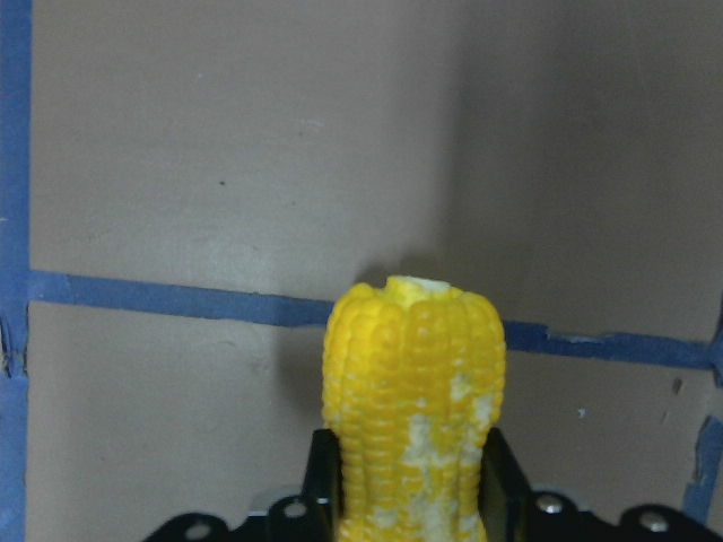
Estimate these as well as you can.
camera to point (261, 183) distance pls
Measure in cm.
~16.6 cm
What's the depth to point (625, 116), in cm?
~16.5 cm
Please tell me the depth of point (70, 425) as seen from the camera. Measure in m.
~0.177 m
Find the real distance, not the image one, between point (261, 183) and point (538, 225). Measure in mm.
~90 mm
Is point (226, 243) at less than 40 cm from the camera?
Yes
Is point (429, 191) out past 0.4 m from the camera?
No
